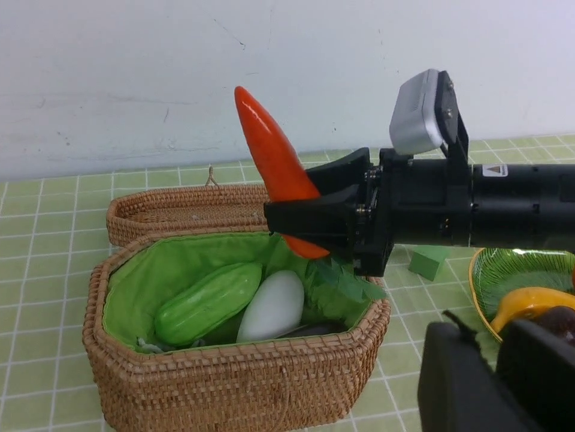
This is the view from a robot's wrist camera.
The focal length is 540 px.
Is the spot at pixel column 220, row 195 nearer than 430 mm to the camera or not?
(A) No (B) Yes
A
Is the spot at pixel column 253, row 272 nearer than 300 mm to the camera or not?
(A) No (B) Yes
A
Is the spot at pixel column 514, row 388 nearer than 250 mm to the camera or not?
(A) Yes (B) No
A
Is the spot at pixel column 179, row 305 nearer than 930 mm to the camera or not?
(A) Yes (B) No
A
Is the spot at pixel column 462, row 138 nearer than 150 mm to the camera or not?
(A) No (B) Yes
A
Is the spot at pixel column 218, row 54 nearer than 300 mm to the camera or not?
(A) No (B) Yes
A
